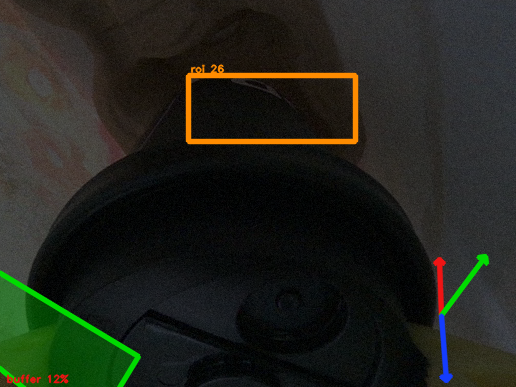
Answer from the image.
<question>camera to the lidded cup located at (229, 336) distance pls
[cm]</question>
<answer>approximately 7.4 centimetres</answer>
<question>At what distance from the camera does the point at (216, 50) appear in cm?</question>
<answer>approximately 18.2 centimetres</answer>
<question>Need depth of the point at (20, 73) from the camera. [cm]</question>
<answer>approximately 19.0 centimetres</answer>
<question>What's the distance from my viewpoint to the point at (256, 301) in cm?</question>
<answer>approximately 7.4 centimetres</answer>
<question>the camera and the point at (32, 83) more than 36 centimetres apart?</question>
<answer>no</answer>
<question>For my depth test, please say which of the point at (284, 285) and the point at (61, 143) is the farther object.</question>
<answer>the point at (61, 143)</answer>
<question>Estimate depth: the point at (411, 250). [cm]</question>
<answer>approximately 8.3 centimetres</answer>
